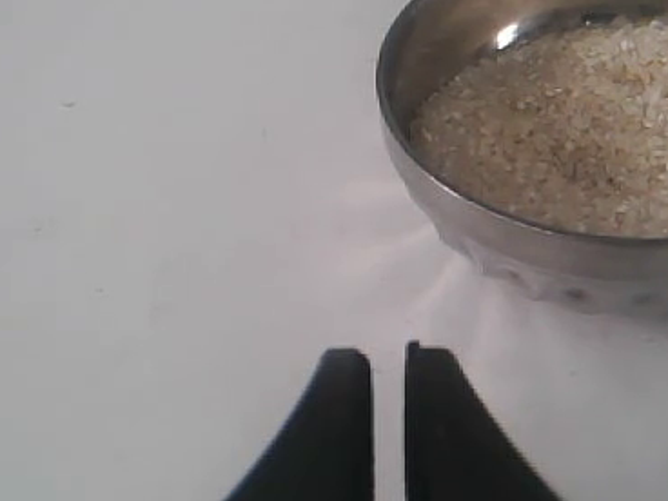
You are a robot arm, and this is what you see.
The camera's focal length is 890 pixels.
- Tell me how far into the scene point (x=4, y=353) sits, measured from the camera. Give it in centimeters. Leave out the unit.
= 36.8
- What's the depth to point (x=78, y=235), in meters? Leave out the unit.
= 0.406
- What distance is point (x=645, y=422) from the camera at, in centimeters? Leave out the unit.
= 32.6
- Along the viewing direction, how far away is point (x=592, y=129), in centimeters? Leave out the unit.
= 37.2
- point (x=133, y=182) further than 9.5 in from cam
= Yes
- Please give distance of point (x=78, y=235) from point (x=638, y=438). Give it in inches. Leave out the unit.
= 9.8
